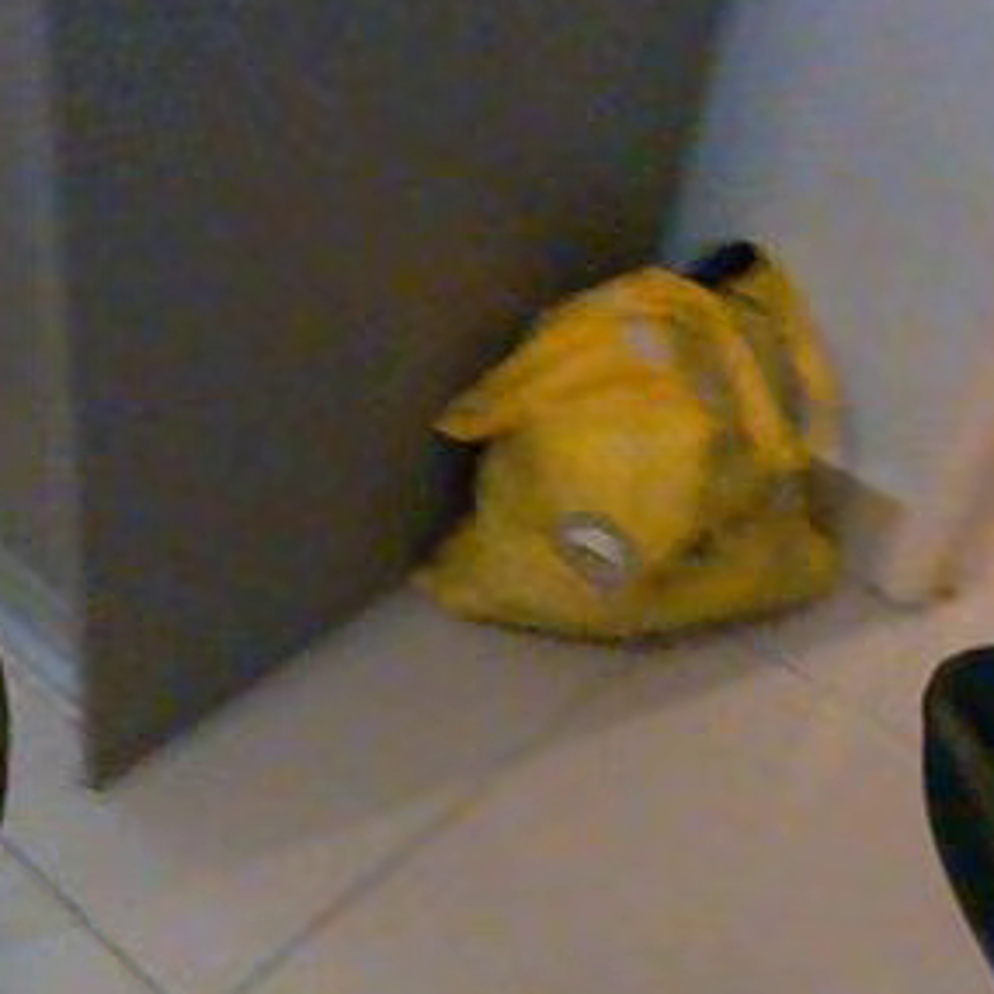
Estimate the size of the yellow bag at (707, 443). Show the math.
Real span ≈ 26.2 cm
Edge pixels: (478, 473), (833, 428)
Apparent span = sqrt((833 - 478)^2 + (473 - 428)^2) = 358 px
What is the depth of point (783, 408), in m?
1.004
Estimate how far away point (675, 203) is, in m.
1.100
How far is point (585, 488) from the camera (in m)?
0.932
